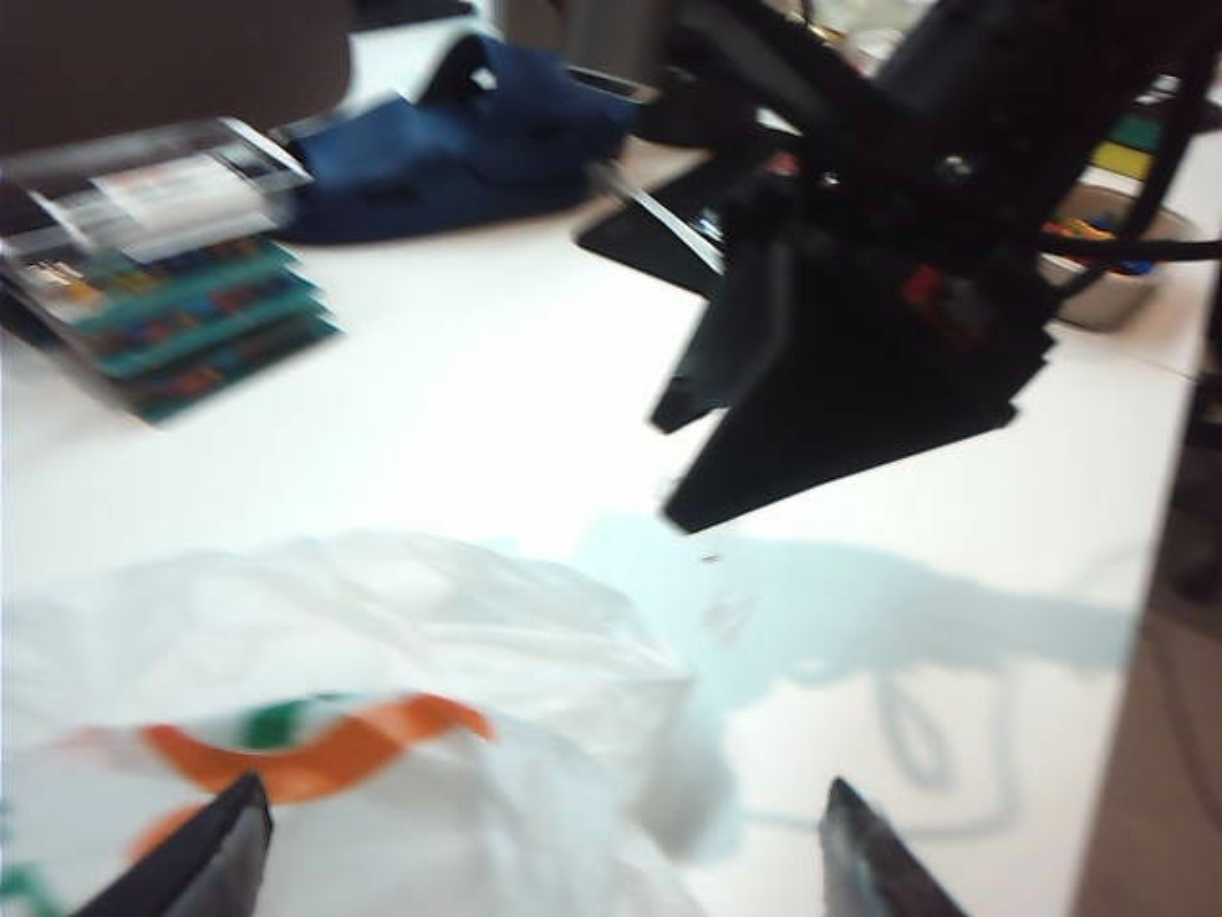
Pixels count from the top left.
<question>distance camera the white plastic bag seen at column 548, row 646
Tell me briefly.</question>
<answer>38.3 cm or so.</answer>
